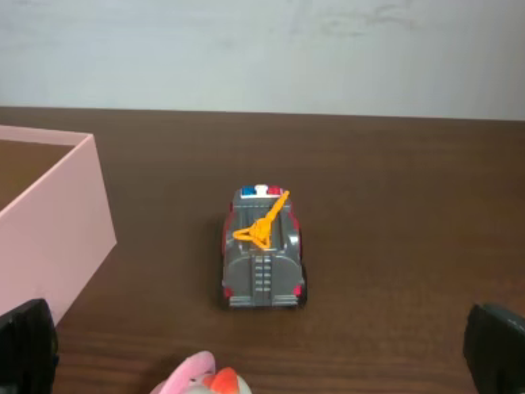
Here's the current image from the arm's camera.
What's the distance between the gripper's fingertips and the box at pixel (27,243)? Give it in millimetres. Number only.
216
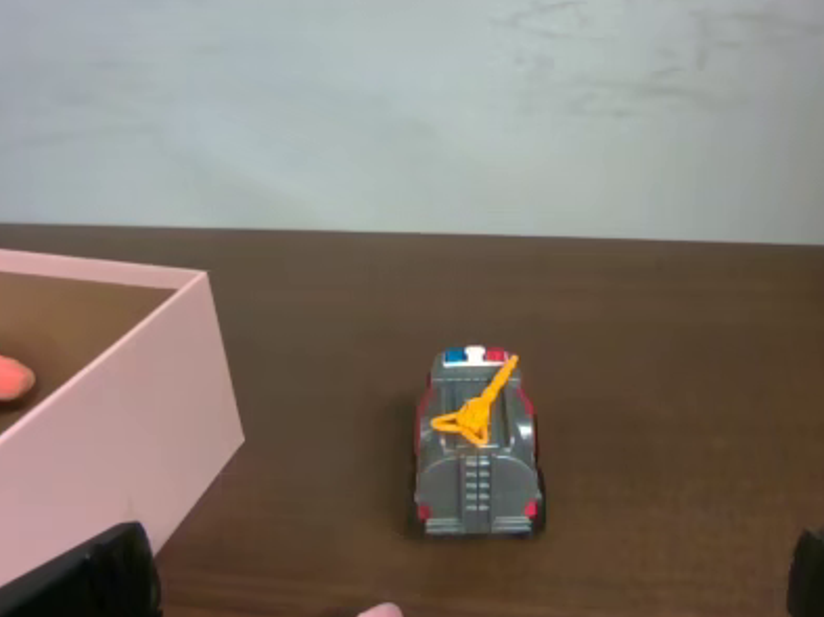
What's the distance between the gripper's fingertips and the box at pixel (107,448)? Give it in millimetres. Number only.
216
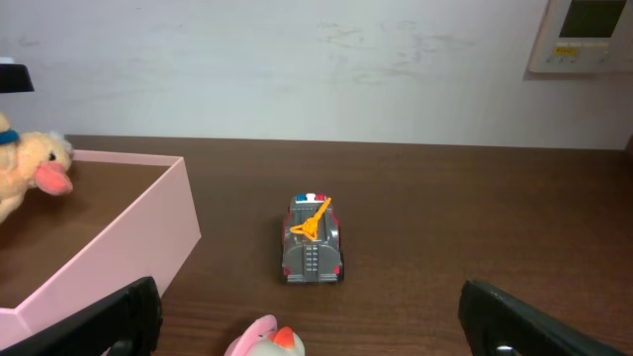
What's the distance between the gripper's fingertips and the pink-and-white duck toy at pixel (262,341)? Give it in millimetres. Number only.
155
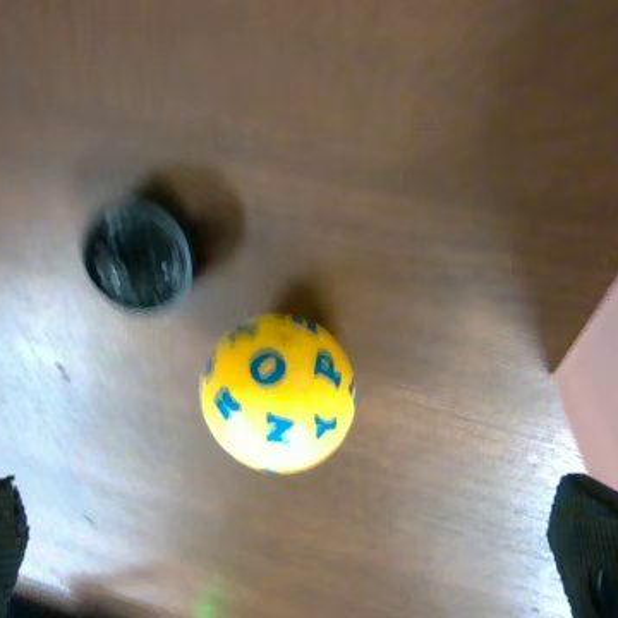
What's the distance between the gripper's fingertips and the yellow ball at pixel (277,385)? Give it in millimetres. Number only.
113
